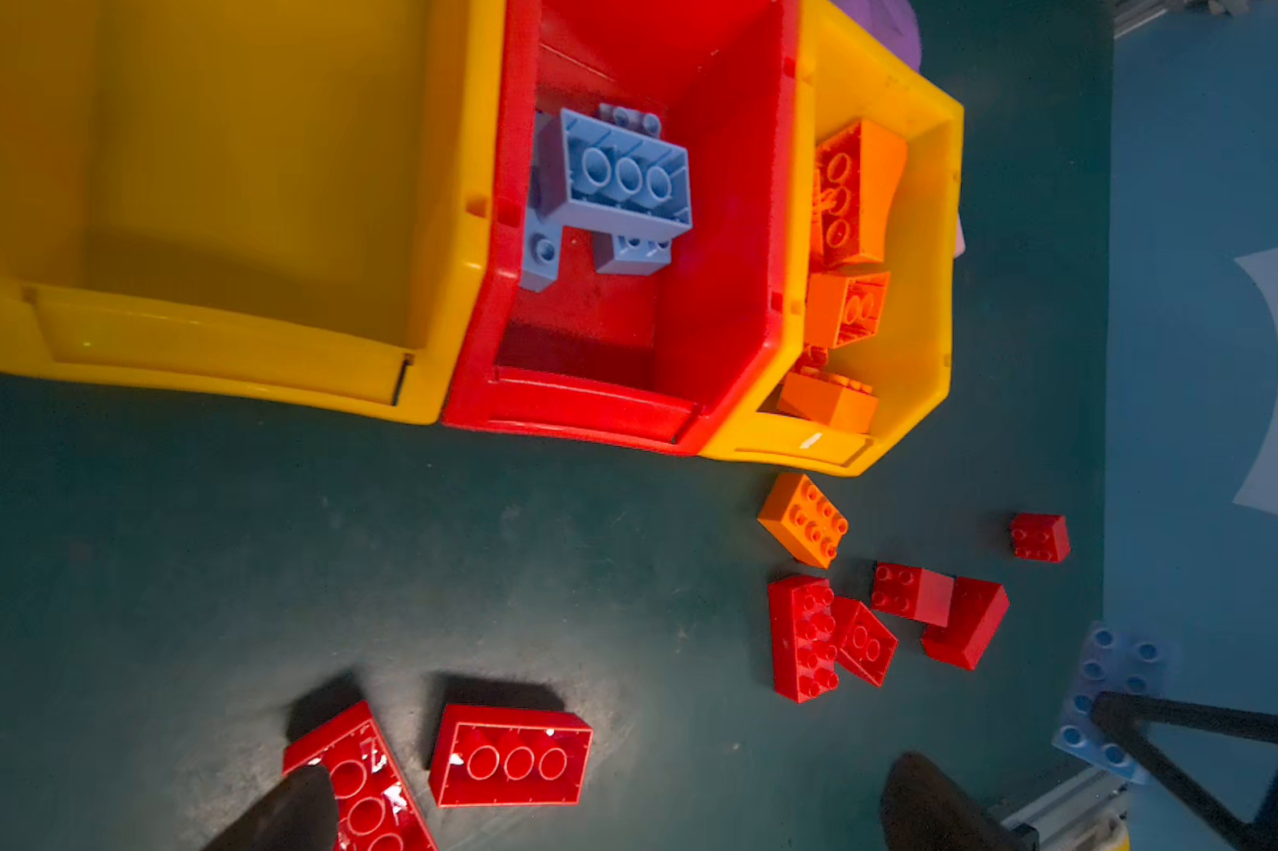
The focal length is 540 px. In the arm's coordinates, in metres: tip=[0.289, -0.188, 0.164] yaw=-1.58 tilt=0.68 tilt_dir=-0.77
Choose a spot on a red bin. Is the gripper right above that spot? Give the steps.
Red bin: pixel (586, 410)
Where the gripper would land: (417, 595)
Error right in the picture: about 0.056 m
Error up in the picture: about 0.072 m
Picture right, in the arm's axes = (cos(yaw), sin(yaw)) = (cos(-1.58), sin(-1.58)) = (-0.009, -1.000)
Picture up, in the arm's axes = (-sin(yaw), cos(yaw)) = (1.000, -0.009)
Move = error right * picture right + error up * picture up = 0.056 * (-0.009, -1.000) + 0.072 * (1.000, -0.009) = (0.071, -0.057) m
Goal = tip + move = (0.289, -0.188) + (0.071, -0.057) = (0.360, -0.245) m
Distance to move = sqrt(0.071^2 + (-0.057)^2) = 0.091 m
Lined up (within 0.02 m)? 0.091 >= 0.02, so no
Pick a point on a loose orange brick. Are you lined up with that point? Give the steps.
Loose orange brick: pixel (804, 519)
Where the gripper would land: (417, 595)
Error right in the picture: about 0.204 m
Error up in the picture: about 0.022 m
Picture right, in the arm's axes = (cos(yaw), sin(yaw)) = (cos(-1.58), sin(-1.58)) = (-0.009, -1.000)
Picture up, in the arm's axes = (-sin(yaw), cos(yaw)) = (1.000, -0.009)
Move = error right * picture right + error up * picture up = 0.204 * (-0.009, -1.000) + 0.022 * (1.000, -0.009) = (0.020, -0.204) m
Goal = tip + move = (0.289, -0.188) + (0.020, -0.204) = (0.309, -0.392) m
Distance to move = sqrt(0.020^2 + (-0.204)^2) = 0.205 m
Lined up (within 0.02 m)? 0.205 >= 0.02, so no
